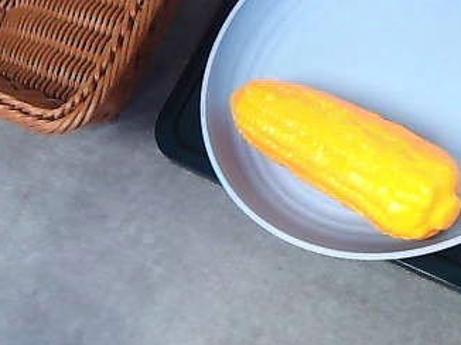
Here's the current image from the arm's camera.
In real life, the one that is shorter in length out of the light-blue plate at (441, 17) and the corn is the corn.
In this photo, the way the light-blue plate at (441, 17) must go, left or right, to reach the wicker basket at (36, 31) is left.
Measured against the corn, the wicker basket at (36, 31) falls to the left in the image.
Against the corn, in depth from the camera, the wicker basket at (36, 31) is farther.
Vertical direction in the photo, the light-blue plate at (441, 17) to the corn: down.
